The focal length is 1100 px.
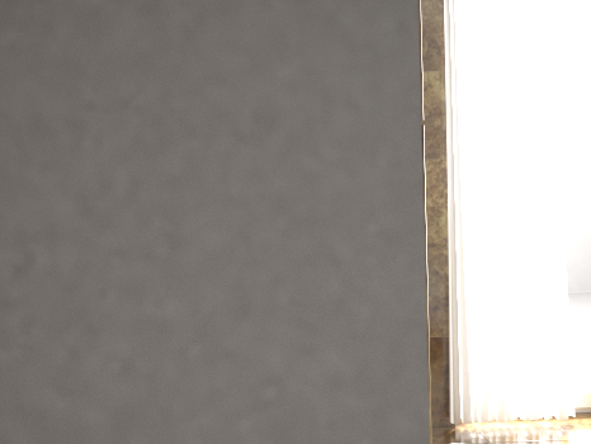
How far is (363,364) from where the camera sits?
2.03 feet

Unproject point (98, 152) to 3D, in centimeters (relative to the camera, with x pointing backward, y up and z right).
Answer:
(-58, 4, -10)

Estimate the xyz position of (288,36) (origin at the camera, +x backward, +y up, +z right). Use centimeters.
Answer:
(-59, 10, 0)

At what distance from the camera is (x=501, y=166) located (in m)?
4.61

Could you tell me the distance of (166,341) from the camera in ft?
1.96

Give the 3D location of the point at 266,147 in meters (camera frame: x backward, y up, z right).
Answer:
(-0.59, 0.04, -0.02)

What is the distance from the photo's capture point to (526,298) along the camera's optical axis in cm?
473

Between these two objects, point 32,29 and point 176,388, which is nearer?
point 32,29

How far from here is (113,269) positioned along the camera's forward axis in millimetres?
587

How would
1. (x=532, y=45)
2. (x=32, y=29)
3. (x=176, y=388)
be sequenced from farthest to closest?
(x=532, y=45) → (x=176, y=388) → (x=32, y=29)

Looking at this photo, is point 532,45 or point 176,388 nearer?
point 176,388

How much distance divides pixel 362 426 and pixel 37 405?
0.17 metres

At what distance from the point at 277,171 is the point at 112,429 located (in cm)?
16

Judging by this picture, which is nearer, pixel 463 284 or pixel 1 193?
pixel 1 193

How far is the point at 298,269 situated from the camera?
1.98ft

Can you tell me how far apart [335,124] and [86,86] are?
0.14 meters

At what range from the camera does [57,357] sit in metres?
0.59

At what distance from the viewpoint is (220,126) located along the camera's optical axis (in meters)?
0.59

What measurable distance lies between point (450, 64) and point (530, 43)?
1.15 feet

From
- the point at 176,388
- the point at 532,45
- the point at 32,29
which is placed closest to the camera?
the point at 32,29

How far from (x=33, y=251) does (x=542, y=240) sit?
4.26m

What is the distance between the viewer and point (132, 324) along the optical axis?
592 mm

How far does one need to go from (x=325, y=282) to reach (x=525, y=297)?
4186 millimetres
